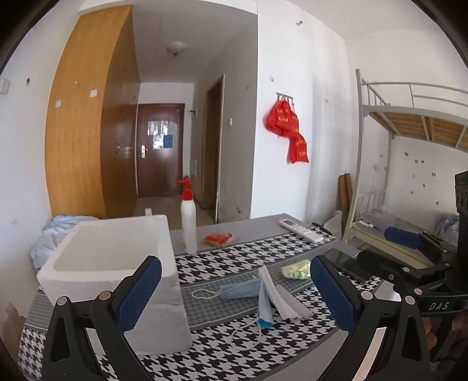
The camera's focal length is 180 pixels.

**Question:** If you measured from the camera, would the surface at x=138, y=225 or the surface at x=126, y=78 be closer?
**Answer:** the surface at x=138, y=225

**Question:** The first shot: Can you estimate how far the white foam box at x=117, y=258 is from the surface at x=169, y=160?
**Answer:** 366 cm

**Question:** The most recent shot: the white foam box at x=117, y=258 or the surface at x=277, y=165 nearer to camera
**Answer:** the white foam box at x=117, y=258

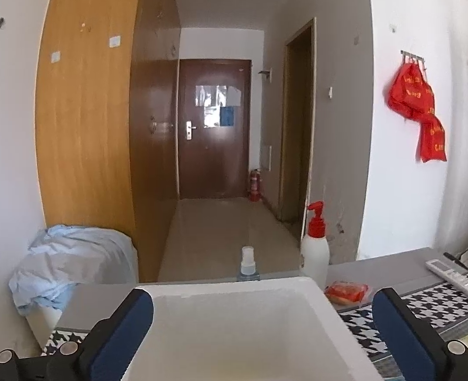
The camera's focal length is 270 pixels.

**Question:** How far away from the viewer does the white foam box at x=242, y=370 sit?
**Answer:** 25 cm

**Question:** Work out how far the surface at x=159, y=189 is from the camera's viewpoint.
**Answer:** 220 cm

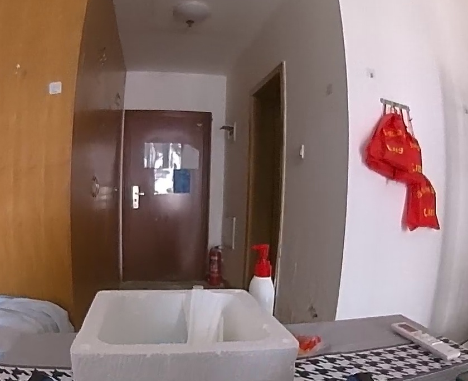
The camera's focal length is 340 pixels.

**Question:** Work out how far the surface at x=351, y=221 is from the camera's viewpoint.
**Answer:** 158 cm

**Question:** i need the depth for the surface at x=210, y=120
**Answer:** 409 cm

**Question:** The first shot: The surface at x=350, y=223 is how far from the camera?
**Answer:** 132 cm

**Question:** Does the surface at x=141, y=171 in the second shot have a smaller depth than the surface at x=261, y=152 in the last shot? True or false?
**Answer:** true

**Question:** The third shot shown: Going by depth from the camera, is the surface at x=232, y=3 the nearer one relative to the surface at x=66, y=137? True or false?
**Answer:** false

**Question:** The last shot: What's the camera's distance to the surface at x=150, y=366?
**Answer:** 21 cm

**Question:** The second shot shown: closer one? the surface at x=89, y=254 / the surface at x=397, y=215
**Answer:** the surface at x=89, y=254

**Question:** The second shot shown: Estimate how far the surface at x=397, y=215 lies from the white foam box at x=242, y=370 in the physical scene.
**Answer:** 154 cm

